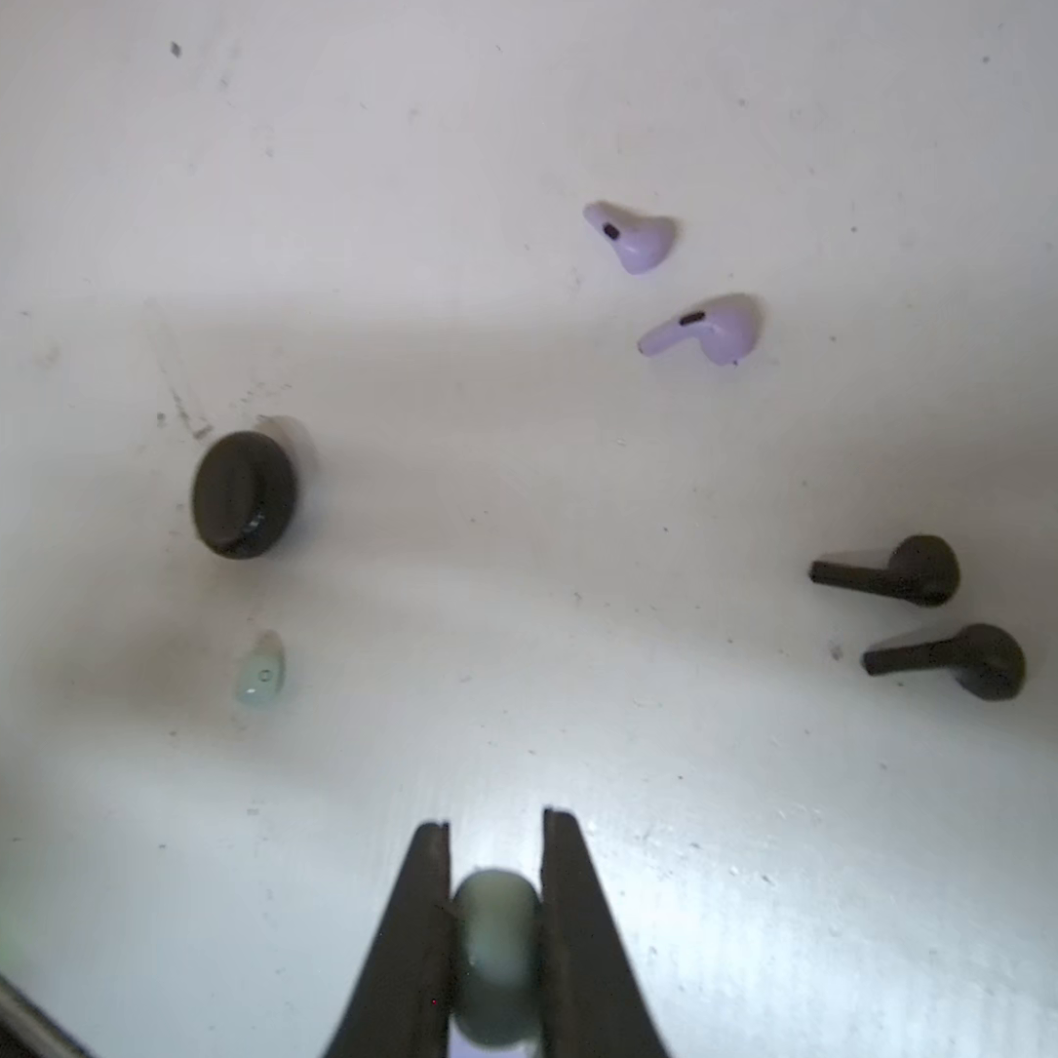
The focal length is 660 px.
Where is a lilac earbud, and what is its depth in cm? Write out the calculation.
Position in the image: (725, 326)
Endpoints: (651, 330), (759, 330)
Apparent size = 759 − 651 = 108 px
Physical size ≈ 3.0 cm
Depth = focal length × physical size ÷ apparent size = 660 × 3.0 ÷ 108 = 18.3 cm
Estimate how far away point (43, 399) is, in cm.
37.1
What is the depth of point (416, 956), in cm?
6.7
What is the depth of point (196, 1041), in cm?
26.1
